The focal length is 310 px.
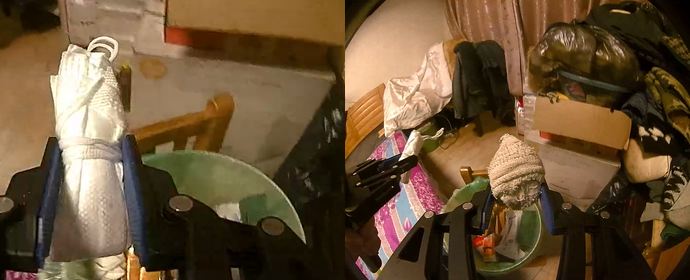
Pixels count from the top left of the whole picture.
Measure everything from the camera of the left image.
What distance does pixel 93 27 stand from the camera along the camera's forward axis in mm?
1182

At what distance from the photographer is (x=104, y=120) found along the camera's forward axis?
4.32 inches

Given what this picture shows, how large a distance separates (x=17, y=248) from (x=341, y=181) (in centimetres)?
84.3

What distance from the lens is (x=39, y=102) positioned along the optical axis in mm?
1091

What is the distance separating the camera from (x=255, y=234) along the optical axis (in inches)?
3.12

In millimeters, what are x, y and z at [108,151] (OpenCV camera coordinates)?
(-22, 4, 106)

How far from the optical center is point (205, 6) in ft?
1.624

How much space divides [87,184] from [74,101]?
0.033m

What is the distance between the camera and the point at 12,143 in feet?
3.139

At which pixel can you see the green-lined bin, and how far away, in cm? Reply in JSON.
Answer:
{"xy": [264, 183], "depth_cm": 35.1}

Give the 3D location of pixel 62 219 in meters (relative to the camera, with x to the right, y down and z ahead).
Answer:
(-0.034, 0.028, 0.094)

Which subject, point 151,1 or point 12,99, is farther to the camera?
point 12,99

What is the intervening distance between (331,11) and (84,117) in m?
0.566

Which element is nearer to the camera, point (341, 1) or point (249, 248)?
point (249, 248)

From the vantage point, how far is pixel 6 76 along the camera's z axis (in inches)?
45.00

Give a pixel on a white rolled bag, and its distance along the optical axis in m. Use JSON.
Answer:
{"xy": [90, 143], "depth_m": 0.103}

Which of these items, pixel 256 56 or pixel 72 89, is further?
pixel 256 56

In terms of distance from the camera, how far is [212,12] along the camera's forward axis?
19.64 inches

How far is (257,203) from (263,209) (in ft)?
0.038
